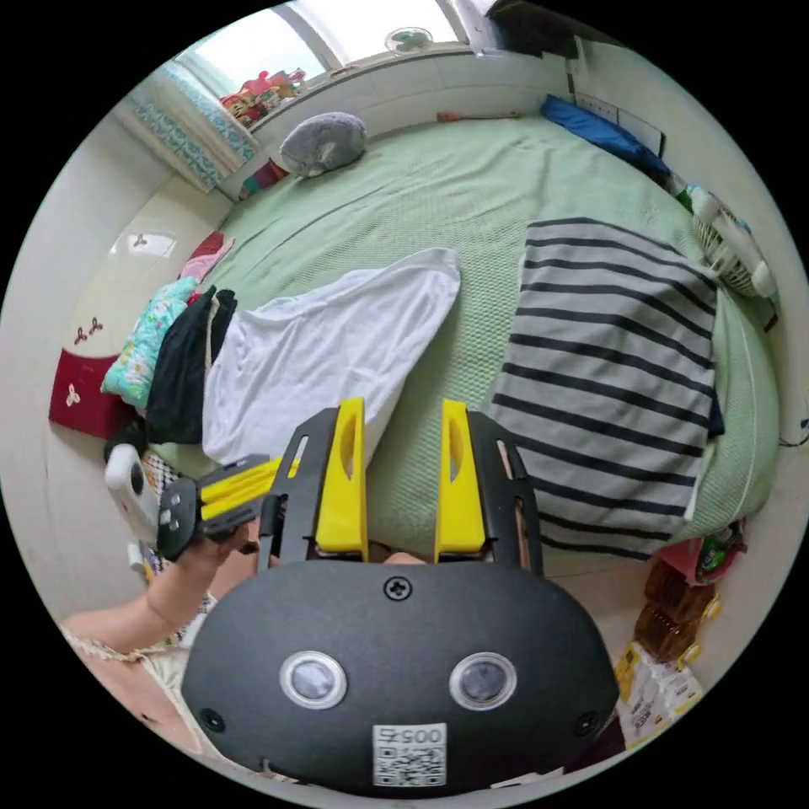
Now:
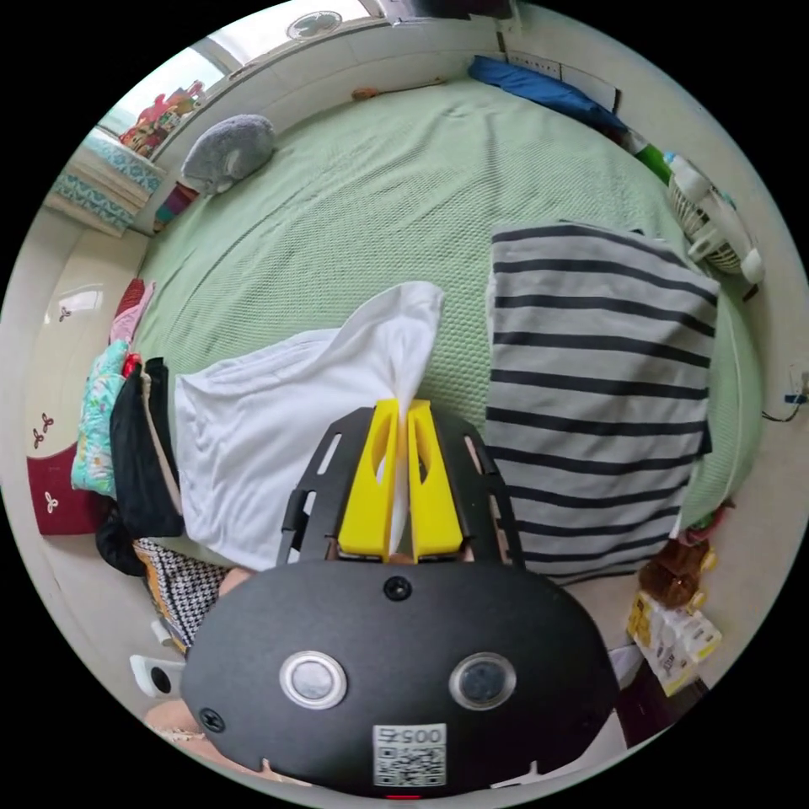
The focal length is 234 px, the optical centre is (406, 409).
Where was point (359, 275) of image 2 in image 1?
[425, 246]
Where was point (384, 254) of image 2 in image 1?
[447, 235]
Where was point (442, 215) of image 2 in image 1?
[495, 214]
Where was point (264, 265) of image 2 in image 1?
[348, 232]
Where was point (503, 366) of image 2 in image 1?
[524, 306]
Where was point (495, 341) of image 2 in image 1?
[522, 289]
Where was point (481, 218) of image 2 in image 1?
[525, 220]
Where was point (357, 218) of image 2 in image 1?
[430, 210]
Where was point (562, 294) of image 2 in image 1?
[573, 260]
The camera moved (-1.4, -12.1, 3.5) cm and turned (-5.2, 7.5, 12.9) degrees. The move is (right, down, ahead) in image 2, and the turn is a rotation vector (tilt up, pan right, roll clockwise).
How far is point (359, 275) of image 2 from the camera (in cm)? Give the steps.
In image 1: (425, 246)
Lens distortion: too large to triangulate
Depth by eye ≈ 26.7 cm
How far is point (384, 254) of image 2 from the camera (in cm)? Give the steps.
In image 1: (447, 235)
Lens distortion: too large to triangulate
Depth by eye ≈ 26.1 cm
